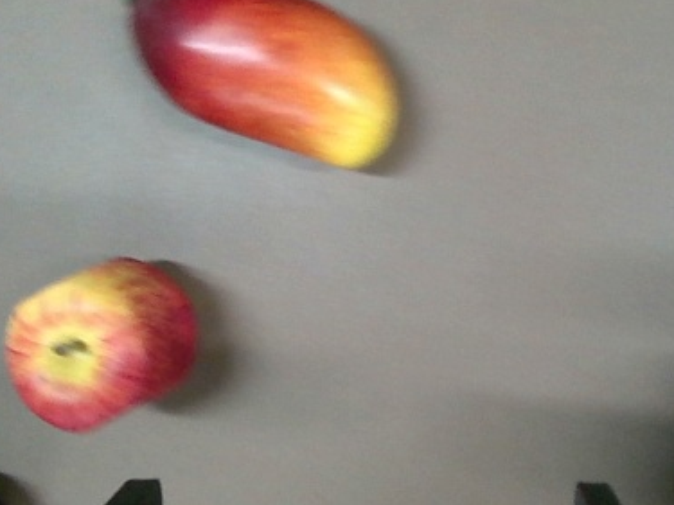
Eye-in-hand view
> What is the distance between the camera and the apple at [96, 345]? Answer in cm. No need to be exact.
29
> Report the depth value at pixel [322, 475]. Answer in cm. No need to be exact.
34
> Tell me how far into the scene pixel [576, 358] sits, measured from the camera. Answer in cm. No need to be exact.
31
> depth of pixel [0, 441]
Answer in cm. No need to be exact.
38
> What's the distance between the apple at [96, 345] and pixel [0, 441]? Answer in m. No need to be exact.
0.13
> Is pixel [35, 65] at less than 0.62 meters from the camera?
Yes.
